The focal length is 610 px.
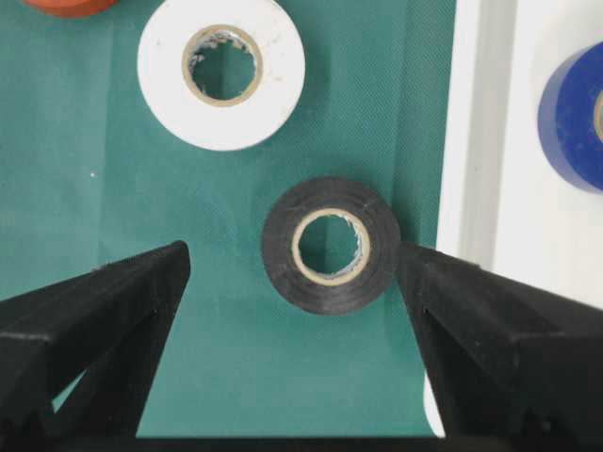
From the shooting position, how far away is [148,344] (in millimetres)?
130

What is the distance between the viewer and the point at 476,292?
0.351ft

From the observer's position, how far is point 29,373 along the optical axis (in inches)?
3.20

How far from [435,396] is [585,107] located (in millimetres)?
206

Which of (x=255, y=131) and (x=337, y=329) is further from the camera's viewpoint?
(x=337, y=329)

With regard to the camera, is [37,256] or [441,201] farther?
[37,256]

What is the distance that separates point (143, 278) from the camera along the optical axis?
0.123 metres

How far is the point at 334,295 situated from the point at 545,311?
19.2 centimetres

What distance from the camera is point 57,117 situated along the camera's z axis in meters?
0.283

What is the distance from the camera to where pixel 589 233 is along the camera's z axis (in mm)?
307

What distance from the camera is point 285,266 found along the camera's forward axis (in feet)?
0.929

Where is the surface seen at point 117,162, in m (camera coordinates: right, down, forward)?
(-0.085, -0.034, 0.288)

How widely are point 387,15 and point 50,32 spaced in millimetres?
156

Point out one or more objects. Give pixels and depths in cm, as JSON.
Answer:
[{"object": "black tape", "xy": [330, 243], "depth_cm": 29.9}, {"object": "green cloth", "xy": [114, 188], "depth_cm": 28.9}]

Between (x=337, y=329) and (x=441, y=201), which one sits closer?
(x=441, y=201)

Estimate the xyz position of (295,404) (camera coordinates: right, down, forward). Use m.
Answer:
(-0.001, 0.086, 0.309)

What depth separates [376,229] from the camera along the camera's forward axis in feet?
0.928

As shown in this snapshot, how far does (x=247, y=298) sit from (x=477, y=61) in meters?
0.153
